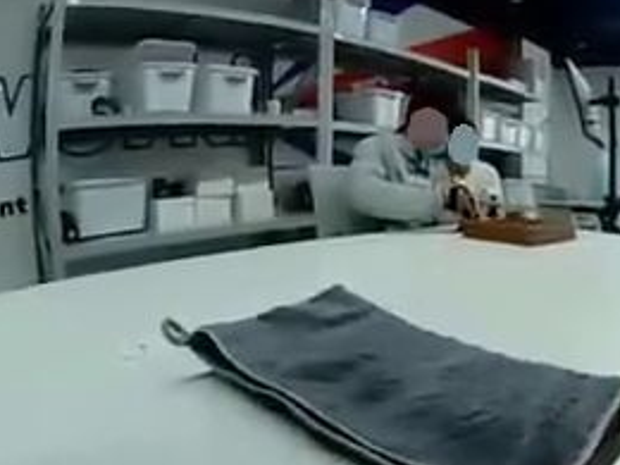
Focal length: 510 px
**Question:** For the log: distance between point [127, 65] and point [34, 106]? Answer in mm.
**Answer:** It's about 629 mm.

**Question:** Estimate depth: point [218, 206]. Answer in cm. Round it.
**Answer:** The depth is 278 cm.

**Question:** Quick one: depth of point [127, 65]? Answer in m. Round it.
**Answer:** 2.22 m or so.

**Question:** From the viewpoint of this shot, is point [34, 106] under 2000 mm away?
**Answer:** Nope.

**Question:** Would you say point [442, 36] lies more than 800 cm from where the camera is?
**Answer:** Nope.

